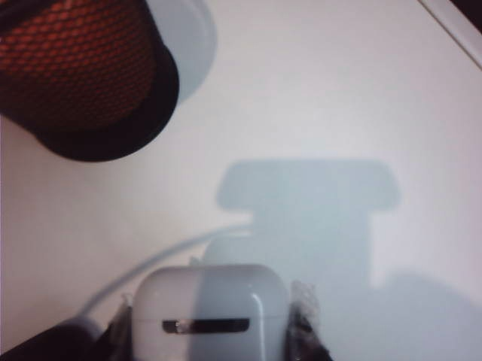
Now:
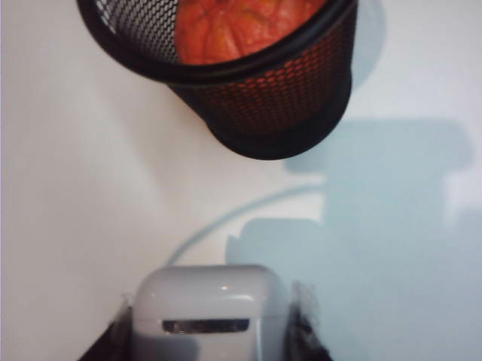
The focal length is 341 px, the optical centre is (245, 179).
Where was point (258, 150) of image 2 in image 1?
[75, 151]
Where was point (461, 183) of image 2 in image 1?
[264, 197]
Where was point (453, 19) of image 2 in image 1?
[277, 51]
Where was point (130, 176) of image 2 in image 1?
out of view
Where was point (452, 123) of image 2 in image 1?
[263, 143]
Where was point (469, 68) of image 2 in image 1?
[284, 95]
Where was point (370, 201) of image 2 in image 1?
[182, 211]
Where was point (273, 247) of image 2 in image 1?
[79, 254]
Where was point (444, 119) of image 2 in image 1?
[257, 138]
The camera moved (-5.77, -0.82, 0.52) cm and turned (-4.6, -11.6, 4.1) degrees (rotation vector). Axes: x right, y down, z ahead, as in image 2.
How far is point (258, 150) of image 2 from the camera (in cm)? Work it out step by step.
Match in image 1: (75, 151)
Lens distortion: small
Corrected for the turn = (75, 151) rotated by (4.6, 11.6, -4.1) degrees = (151, 135)
Shift in x = 151 - 258 = -107 px
Pixels from centre = 151 - 245 = -94 px
Depth = (focal length * move right - pixels from centre * move ahead) / shift = (341 * (-5.77) - (-94) * 0.52) / (-107) = (-1967.57 - (-48.88)) / (-107) = -1918.69 / (-107) = 17.9 cm
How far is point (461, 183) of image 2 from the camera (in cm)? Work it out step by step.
Match in image 1: (264, 197)
Lens distortion: small
Corrected for the turn = (264, 197) rotated by (4.6, 11.6, -4.1) degrees = (335, 166)
Shift in x = 335 - 461 = -126 px
Pixels from centre = 335 - 245 = 90 px
Depth = (focal length * move right - pixels from centre * move ahead) / shift = (341 * (-5.77) - 90 * 0.52) / (-126) = (-1967.57 - 46.8) / (-126) = -2014.37 / (-126) = 16.0 cm
